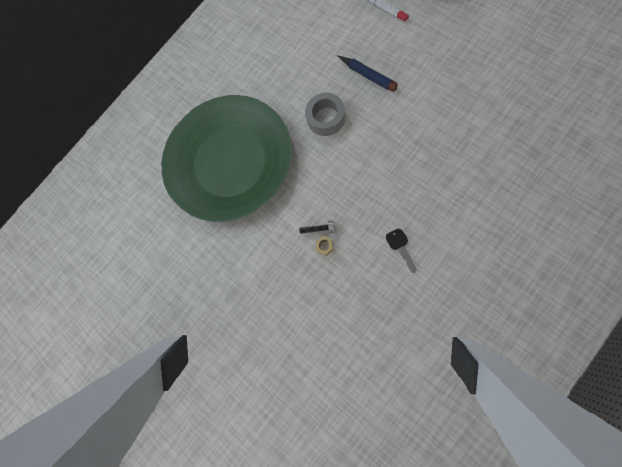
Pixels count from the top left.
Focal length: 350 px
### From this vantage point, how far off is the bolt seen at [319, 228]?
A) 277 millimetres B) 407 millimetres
B) 407 millimetres

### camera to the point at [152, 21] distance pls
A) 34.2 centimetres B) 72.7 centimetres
B) 72.7 centimetres

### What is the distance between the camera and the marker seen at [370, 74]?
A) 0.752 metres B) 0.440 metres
B) 0.440 metres

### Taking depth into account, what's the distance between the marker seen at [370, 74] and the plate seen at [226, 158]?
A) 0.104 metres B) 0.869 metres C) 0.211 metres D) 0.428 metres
C) 0.211 metres

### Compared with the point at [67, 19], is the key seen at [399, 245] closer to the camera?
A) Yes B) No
A) Yes

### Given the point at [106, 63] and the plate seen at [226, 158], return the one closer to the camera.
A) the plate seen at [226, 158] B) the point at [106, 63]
A) the plate seen at [226, 158]

